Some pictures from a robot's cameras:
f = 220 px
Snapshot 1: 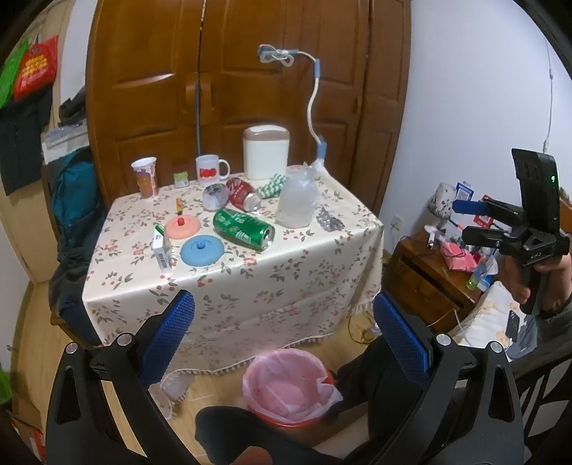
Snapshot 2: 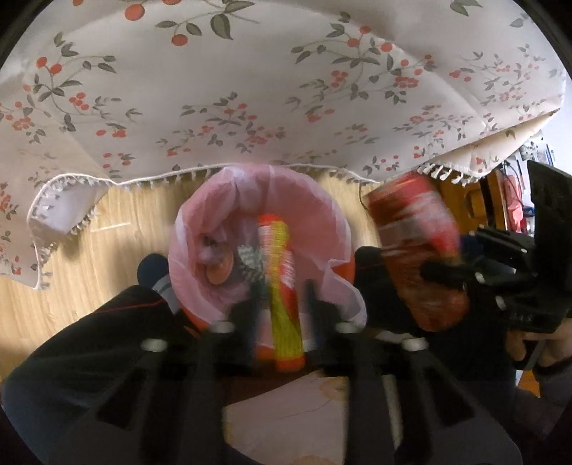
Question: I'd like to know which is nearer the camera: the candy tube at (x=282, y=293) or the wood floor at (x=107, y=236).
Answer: The candy tube

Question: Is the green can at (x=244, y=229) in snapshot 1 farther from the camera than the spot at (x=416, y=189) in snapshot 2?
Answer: Yes

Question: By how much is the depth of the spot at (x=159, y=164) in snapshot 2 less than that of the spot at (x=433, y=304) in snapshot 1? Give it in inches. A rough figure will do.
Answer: 23 in

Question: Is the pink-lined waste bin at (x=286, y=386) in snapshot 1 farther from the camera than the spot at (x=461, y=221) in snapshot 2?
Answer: Yes

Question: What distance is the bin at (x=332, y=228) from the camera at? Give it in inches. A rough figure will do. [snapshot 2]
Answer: Approx. 15 in

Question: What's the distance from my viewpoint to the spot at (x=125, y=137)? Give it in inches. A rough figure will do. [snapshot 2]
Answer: Approx. 6 in

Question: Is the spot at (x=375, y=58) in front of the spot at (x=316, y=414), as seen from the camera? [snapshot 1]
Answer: No

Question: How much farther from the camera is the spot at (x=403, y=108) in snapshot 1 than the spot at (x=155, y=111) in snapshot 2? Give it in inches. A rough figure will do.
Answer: 36 in

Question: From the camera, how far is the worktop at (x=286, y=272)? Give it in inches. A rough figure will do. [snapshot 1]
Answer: Approx. 20 in

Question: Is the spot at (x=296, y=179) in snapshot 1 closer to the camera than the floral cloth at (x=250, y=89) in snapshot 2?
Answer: No

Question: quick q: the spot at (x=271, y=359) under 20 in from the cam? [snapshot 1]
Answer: No

